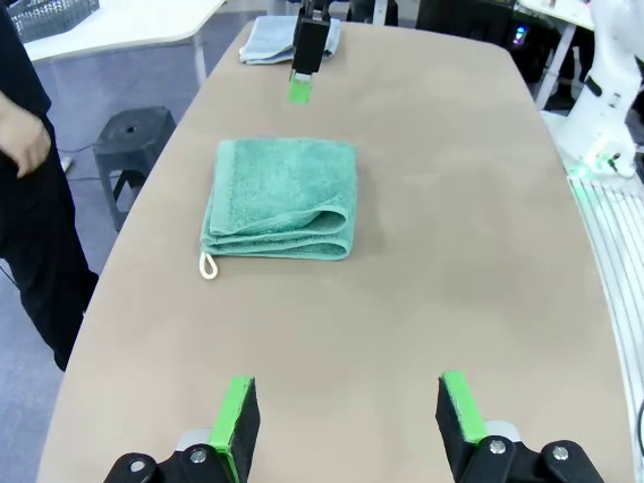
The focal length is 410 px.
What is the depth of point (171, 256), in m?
0.432
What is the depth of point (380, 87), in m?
0.644
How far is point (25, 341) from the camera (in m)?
1.238
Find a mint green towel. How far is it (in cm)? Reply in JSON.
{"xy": [282, 201], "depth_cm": 45.8}
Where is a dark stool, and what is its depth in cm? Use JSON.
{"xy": [130, 142], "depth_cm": 123.4}
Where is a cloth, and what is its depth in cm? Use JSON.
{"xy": [270, 45], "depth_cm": 68.8}
